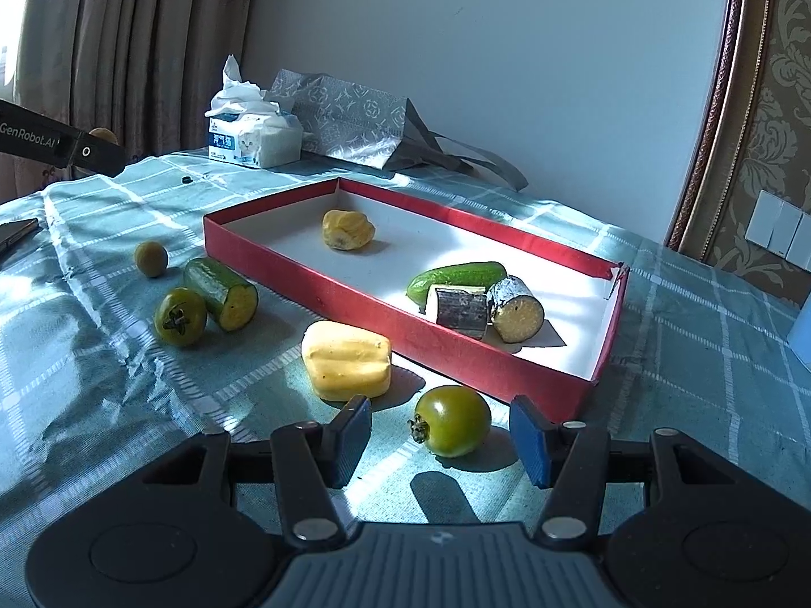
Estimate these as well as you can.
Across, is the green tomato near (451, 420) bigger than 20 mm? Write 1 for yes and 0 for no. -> 1
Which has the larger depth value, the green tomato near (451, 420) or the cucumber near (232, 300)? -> cucumber
